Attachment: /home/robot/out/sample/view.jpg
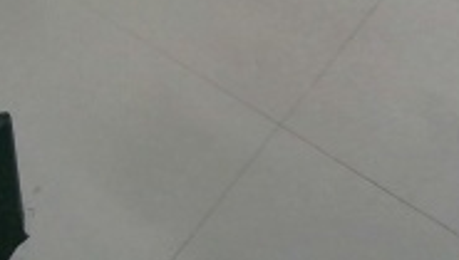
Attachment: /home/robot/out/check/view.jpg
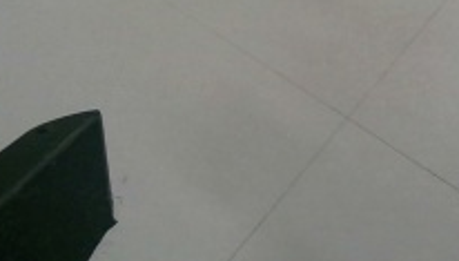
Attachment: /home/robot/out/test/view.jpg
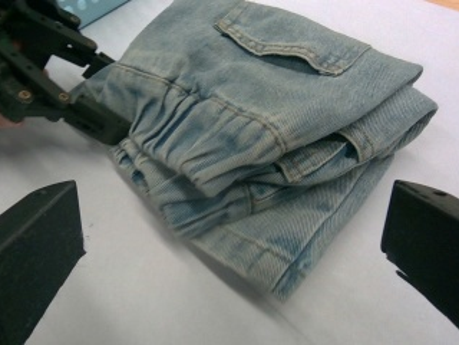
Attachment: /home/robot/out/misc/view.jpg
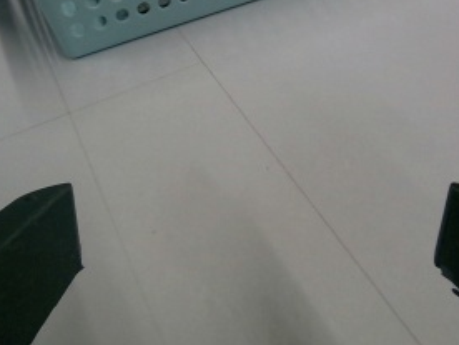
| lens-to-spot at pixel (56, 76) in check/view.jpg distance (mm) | 246 |
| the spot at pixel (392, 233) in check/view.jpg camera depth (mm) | 177 |
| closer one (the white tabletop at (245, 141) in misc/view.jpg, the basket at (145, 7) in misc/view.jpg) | white tabletop |
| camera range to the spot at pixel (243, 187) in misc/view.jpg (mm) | 191 |
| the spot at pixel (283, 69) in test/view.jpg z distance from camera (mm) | 199 |
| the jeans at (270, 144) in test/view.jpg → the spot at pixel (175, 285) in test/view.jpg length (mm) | 96 |
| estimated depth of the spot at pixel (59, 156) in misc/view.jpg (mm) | 204 |
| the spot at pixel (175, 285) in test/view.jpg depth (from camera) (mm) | 174 |
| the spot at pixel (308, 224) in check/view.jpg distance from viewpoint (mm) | 186 |
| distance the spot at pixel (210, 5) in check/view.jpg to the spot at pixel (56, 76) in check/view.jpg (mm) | 82 |
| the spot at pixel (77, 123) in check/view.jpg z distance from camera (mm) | 87 |
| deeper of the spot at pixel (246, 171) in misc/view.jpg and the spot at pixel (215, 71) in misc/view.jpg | spot at pixel (215, 71) in misc/view.jpg |
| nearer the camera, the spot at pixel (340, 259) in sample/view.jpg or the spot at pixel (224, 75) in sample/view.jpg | spot at pixel (340, 259) in sample/view.jpg |
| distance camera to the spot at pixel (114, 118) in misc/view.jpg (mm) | 218 |
